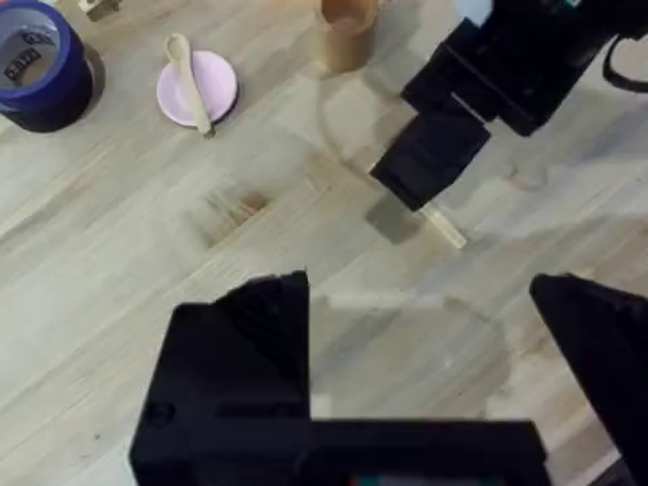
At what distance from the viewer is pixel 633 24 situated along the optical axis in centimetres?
22.1

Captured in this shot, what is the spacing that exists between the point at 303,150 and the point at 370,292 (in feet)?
0.49

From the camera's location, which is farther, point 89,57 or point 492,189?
point 89,57

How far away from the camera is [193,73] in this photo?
0.49m

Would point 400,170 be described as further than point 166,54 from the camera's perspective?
No

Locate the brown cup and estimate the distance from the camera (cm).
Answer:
[346, 31], 43.4 cm

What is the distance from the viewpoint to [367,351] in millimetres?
437

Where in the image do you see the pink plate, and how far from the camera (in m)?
(204,85), 0.485 m

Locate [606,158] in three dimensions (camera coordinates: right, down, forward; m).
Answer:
(0.262, -0.078, 0.465)

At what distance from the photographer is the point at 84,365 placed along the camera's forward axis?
44.0 centimetres

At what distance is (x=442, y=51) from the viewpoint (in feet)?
0.83

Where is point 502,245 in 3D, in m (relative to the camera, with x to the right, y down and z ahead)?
(0.162, 0.002, 0.452)

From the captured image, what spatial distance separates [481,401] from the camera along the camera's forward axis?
427 mm

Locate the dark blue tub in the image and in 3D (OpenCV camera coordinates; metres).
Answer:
(23,61), at (-0.304, -0.184, 0.490)

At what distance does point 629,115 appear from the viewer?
0.47 m

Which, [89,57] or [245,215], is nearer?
[245,215]

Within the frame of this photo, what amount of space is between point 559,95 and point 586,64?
0.02 m

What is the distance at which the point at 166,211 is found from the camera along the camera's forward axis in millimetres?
466

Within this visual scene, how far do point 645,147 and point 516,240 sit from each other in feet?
0.50

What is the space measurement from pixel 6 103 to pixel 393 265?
0.37 metres
